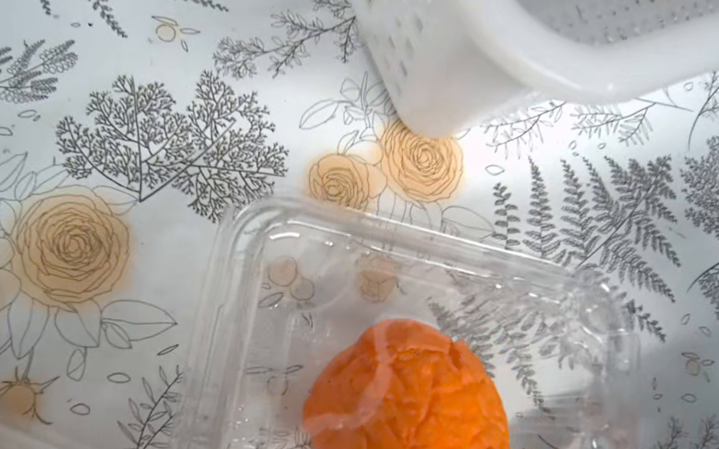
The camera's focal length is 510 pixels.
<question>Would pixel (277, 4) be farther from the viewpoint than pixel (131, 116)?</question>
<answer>Yes.</answer>
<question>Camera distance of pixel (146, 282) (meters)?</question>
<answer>0.183</answer>
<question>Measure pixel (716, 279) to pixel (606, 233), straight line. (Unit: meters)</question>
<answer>0.065</answer>
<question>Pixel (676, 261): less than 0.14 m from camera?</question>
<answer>No.</answer>
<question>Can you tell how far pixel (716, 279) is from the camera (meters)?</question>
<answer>0.268</answer>
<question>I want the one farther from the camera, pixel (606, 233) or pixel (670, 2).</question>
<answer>pixel (670, 2)</answer>
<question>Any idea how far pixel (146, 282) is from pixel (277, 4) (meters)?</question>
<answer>0.126</answer>
